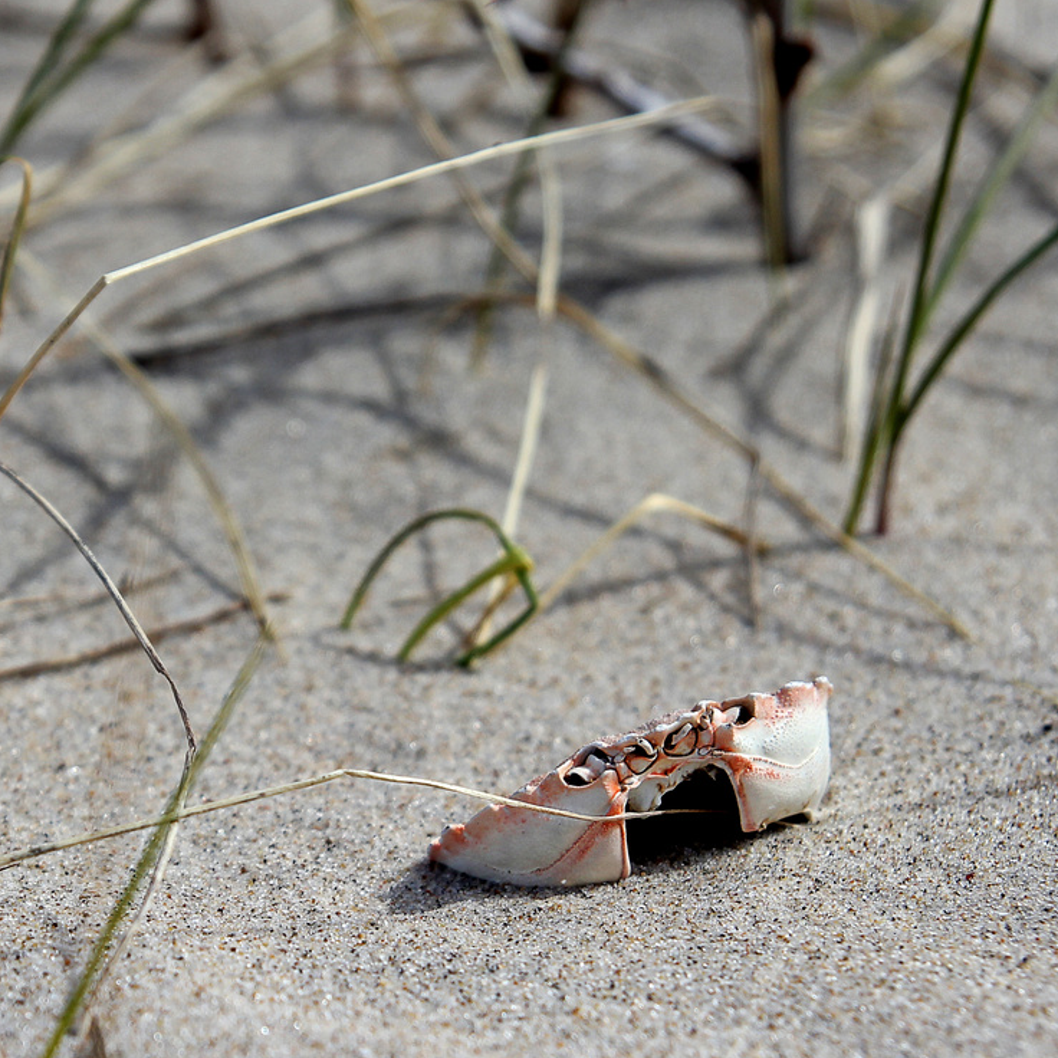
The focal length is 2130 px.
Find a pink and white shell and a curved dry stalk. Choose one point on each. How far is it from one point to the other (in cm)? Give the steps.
Pink and white shell: pixel (636, 785), depth ≈ 29.0 cm
Curved dry stalk: pixel (15, 860), depth ≈ 28.1 cm
Gap across the image ≈ 8.4 cm
Depth gap = 29.0 - 28.1 = 0.9 cm
Total distance = √(gap across the image² + depth gap²) = √(8.4² + 0.9²) = 8.4 cm
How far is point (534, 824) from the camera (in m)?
0.290
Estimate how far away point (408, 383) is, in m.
0.398
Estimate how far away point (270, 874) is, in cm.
29.9
